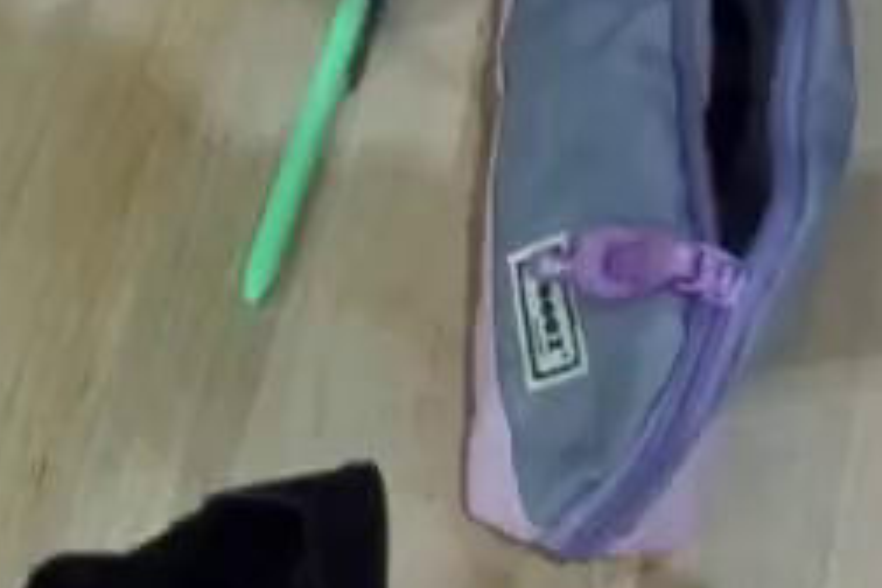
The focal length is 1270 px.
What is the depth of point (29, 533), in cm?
37.6
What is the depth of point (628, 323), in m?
0.318
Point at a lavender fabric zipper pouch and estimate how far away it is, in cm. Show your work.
Position in the image: (677, 8)
Edge pixels: (490, 152), (839, 180)
Span in pixels = √((839 - 490)² + (180 - 152)²) = 350 px
Physical span ≈ 9.8 cm
Distance from the camera = focal length × physical span / span in pixels = 1270 × 9.8 / 350 = 35.6 cm
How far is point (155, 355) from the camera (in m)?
0.393
